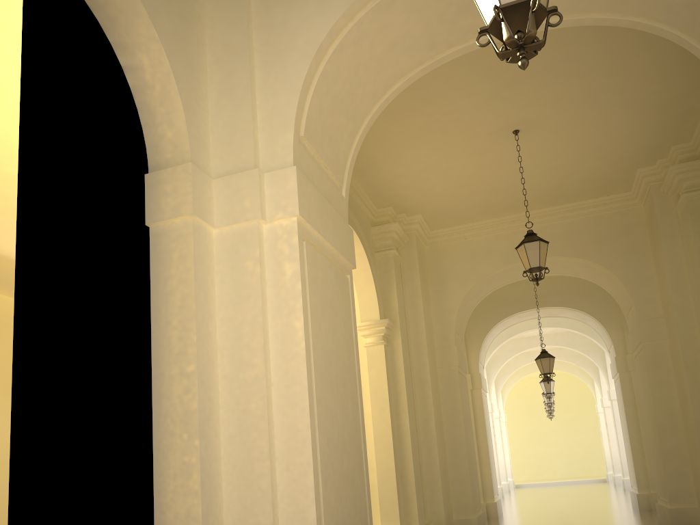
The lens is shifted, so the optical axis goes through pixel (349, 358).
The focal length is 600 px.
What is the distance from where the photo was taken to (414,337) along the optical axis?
1211 cm

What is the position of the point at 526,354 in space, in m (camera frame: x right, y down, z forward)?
(8.60, -0.17, 29.25)

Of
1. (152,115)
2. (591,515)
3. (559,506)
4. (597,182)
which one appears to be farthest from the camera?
(559,506)

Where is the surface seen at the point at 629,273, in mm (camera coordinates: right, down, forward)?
(5574, -1677, 11921)

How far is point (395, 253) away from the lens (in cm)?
1170

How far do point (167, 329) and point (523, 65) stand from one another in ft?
9.96

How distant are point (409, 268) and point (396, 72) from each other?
655 cm

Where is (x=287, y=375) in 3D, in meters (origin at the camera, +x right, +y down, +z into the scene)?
(-0.48, 0.14, 4.60)

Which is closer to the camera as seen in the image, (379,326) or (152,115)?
(152,115)

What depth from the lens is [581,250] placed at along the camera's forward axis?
40.3 ft

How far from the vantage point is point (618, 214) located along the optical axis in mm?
12162

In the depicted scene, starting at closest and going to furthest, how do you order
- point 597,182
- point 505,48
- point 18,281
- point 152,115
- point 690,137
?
point 505,48 → point 18,281 → point 152,115 → point 690,137 → point 597,182

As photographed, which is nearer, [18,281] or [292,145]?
[18,281]

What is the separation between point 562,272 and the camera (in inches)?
530

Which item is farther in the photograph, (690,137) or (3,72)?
(690,137)

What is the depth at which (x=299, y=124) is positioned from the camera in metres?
5.01

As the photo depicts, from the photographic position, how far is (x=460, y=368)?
1306cm

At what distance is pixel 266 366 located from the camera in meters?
4.60

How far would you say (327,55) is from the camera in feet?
16.9

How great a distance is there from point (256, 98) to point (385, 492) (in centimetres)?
739

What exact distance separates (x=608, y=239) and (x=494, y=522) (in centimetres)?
739

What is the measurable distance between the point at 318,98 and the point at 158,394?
2911 mm

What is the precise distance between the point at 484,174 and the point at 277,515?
327 inches
